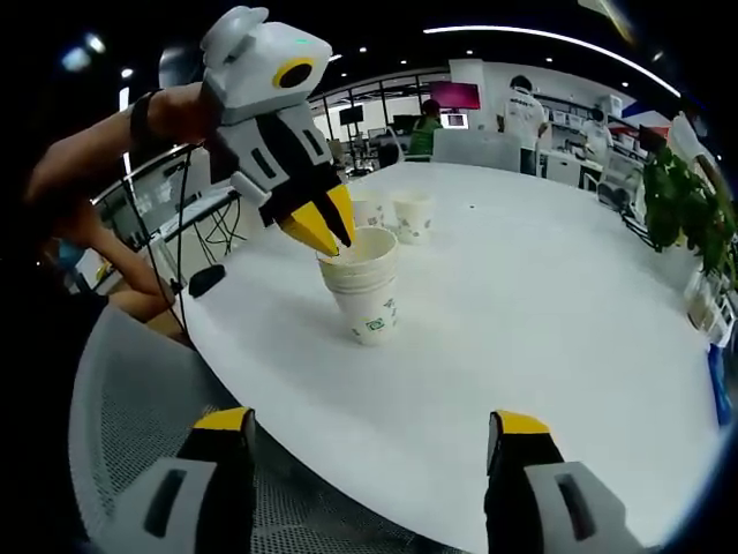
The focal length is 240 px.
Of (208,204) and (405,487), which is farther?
(208,204)

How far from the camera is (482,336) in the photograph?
0.254 m

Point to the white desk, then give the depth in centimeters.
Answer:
(554, 335), 22.9 centimeters

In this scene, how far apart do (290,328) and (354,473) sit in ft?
0.679

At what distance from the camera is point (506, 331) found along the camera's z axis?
251 mm

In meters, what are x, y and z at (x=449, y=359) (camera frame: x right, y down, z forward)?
(0.083, 0.068, 0.240)

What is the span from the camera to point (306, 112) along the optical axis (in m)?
0.151

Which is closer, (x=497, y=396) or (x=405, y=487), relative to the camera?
(x=405, y=487)

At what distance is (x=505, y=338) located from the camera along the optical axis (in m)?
0.243

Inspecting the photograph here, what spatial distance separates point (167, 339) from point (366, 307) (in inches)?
12.30

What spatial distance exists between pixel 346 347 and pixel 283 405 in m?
0.098

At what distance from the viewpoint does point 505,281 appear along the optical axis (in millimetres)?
318

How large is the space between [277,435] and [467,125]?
11.084ft

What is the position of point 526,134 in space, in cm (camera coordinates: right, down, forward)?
(147.6, -151.9, 156.1)

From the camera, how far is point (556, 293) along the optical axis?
278 millimetres

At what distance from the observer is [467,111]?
222.7 cm

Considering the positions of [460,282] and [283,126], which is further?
[460,282]

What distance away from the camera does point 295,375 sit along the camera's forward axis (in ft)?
0.830
